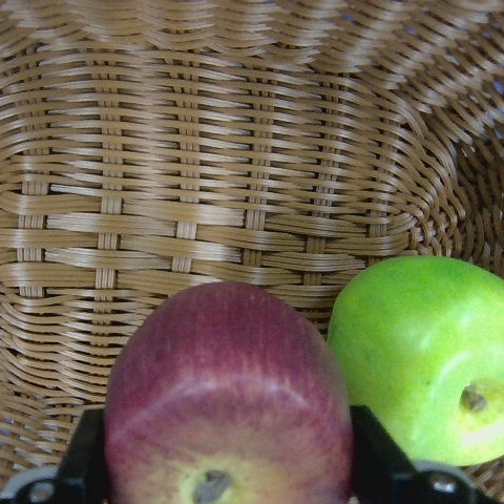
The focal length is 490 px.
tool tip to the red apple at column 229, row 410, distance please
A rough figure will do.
4 centimeters
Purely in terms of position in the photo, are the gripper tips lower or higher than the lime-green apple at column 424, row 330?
lower
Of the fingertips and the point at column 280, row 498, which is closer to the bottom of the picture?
the point at column 280, row 498
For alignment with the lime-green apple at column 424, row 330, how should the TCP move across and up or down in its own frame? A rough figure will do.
right: 7 centimeters / up: 3 centimeters
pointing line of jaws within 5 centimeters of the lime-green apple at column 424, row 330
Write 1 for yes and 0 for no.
0
